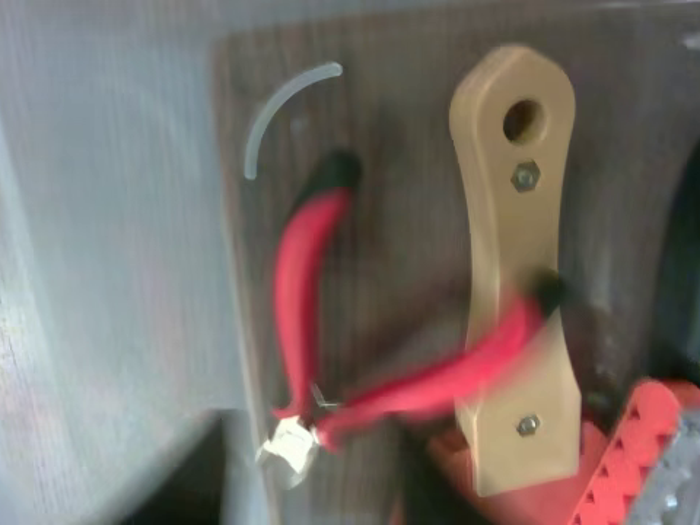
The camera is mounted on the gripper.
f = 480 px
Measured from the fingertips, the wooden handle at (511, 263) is 64 millimetres away.
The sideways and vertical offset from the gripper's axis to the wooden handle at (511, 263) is 50 millimetres to the right and 22 millimetres up.
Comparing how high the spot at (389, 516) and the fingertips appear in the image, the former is lower.
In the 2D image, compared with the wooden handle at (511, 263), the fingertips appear lower.
